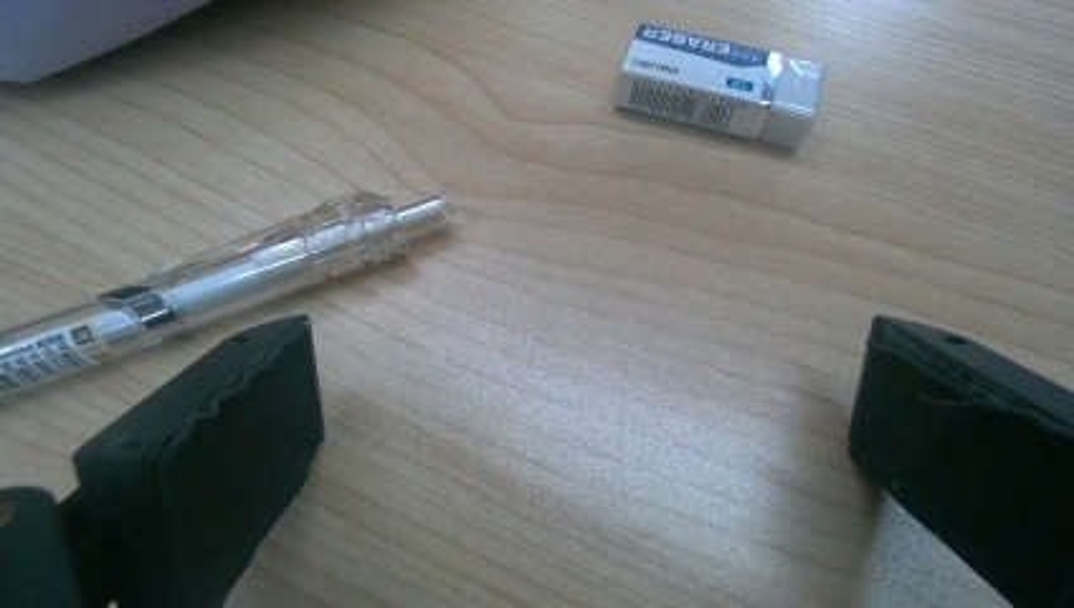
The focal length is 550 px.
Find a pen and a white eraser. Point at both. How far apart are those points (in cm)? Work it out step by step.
Pen: pixel (353, 234), depth ≈ 10.5 cm
White eraser: pixel (735, 89), depth ≈ 12.0 cm
Offset in the image plane ≈ 8.5 cm
Depth offset = 12.0 - 10.5 = 1.5 cm
Distance = √(offset in the image plane² + depth offset²) = √(8.5² + 1.5²) = 8.6 cm
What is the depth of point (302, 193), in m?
0.121
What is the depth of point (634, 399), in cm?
10.1
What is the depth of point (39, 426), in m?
0.098
